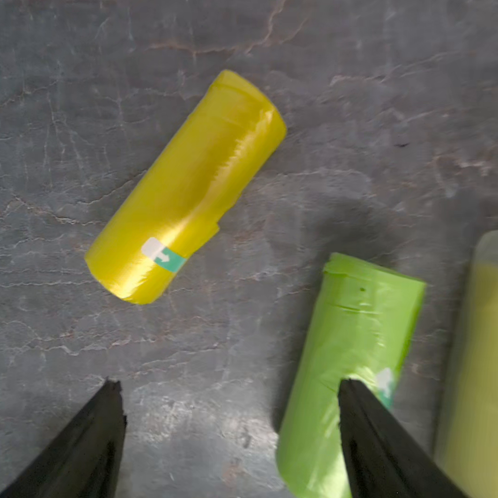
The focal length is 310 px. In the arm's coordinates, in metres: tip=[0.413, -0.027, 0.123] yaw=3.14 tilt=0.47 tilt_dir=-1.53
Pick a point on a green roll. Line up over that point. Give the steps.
Green roll: at (369, 300)
Where the gripper would land: (230, 307)
Error right in the picture: about 0.073 m
Error up in the picture: about 0.014 m
Picture right, in the arm's axes = (cos(yaw), sin(yaw)) = (cos(3.14), sin(3.14)) = (-1.000, 0.002)
Picture up, in the arm's axes = (-sin(yaw), cos(yaw)) = (-0.002, -1.000)
Move = error right * picture right + error up * picture up = 0.073 * (-1.000, 0.002) + 0.014 * (-0.002, -1.000) = (-0.073, -0.014) m
Target = tip + move = (0.413, -0.027) + (-0.073, -0.014) = (0.340, -0.041) m
Length of the move = sqrt((-0.073)^2 + (-0.014)^2) = 0.074 m
Lined up before the move (within 0.02 m)? 0.074 >= 0.02, so no
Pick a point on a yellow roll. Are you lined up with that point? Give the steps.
Yellow roll: at (164, 222)
Where the gripper would land: (230, 307)
Error right in the picture: about -0.034 m
Error up in the picture: about 0.053 m
Picture right, in the arm's axes = (cos(yaw), sin(yaw)) = (cos(3.14), sin(3.14)) = (-1.000, 0.002)
Picture up, in the arm's axes = (-sin(yaw), cos(yaw)) = (-0.002, -1.000)
Move = error right * picture right + error up * picture up = -0.034 * (-1.000, 0.002) + 0.053 * (-0.002, -1.000) = (0.034, -0.053) m
Target = tip + move = (0.413, -0.027) + (0.034, -0.053) = (0.447, -0.080) m
Length of the move = sqrt(0.034^2 + (-0.053)^2) = 0.063 m
Lined up (within 0.02 m)? 0.063 >= 0.02, so no
